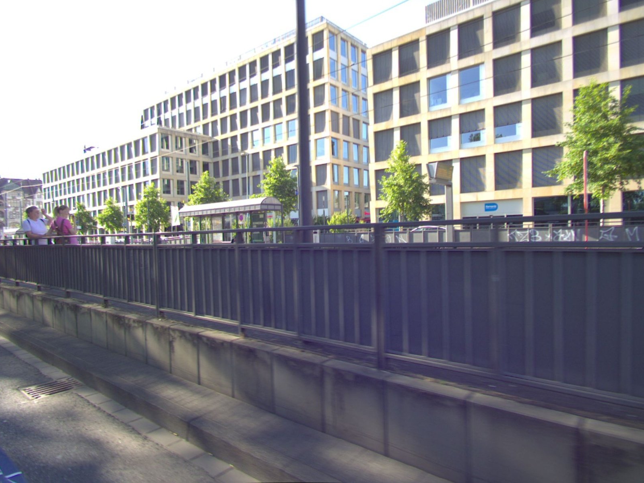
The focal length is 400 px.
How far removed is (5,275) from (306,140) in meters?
8.56

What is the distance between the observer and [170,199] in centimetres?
6707

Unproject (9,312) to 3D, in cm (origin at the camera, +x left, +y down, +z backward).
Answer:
(622, 138, -764)

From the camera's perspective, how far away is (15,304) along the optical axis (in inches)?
288

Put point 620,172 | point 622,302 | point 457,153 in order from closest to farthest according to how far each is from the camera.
point 622,302 < point 620,172 < point 457,153

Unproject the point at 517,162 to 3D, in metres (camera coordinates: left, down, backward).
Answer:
(-15.45, -6.13, -32.76)

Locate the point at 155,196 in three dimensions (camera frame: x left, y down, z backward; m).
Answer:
(23.31, -6.11, -54.87)

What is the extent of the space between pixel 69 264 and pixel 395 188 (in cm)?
2732

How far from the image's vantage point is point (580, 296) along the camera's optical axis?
1.98 meters

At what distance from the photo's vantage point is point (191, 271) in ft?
12.7

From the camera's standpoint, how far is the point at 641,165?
71.6 ft

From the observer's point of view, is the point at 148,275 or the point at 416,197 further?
the point at 416,197

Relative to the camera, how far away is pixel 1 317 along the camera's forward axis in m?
7.25

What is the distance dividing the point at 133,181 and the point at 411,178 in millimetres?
57060

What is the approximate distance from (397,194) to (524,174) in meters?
10.6

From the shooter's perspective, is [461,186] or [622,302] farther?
[461,186]

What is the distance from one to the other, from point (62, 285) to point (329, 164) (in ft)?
173

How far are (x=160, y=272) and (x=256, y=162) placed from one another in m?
64.6

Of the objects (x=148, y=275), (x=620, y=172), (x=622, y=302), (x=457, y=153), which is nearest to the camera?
(x=622, y=302)

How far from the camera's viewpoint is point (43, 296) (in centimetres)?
647

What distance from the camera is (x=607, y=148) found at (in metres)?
22.4

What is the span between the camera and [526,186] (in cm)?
3218

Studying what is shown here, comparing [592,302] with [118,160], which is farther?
[118,160]
